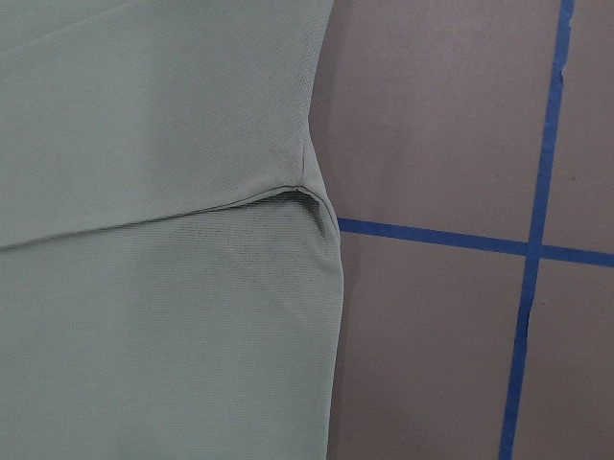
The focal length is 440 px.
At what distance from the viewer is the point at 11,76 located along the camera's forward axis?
1.148 feet

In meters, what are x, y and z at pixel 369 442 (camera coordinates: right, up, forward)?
(0.047, -0.162, 0.335)

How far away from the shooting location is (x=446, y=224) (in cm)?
33.5

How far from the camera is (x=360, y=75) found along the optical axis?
1.116 feet

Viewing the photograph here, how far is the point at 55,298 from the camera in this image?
0.345 meters

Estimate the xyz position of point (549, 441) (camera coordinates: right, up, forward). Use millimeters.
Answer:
(179, -159, 329)

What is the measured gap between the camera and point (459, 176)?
0.335m

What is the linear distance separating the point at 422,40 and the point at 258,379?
0.287 m

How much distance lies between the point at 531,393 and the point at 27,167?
424mm

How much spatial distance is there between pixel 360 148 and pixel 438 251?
0.324 feet

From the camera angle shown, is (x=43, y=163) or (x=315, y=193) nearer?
(x=315, y=193)

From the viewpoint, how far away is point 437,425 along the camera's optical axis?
33.3 centimetres

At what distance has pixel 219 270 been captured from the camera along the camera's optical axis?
1.112 ft

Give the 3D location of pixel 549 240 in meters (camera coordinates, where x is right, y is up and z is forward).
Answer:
(0.180, -0.009, 0.331)

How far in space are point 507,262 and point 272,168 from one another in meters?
0.189

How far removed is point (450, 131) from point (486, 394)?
19.9 cm

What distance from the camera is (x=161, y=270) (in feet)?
1.119

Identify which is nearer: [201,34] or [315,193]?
[315,193]

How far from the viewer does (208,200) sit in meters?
0.339

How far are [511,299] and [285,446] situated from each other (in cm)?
20.3
